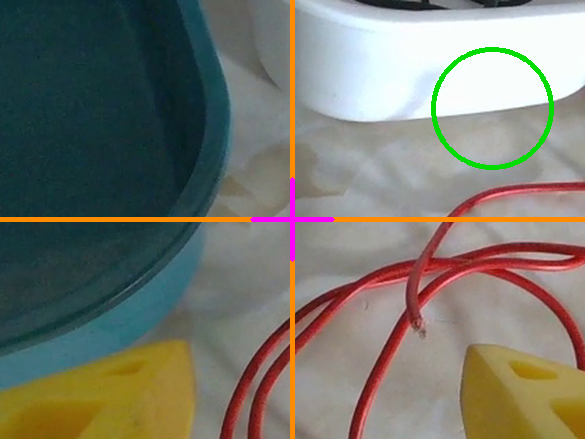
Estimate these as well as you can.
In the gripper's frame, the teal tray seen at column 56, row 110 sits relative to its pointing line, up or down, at 0.6 centimeters up.
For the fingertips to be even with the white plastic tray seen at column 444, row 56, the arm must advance 9.3 centimeters.
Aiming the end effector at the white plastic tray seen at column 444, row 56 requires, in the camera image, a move up.
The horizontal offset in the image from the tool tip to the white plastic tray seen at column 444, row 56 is 3.5 centimeters to the right.
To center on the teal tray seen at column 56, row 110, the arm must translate left.
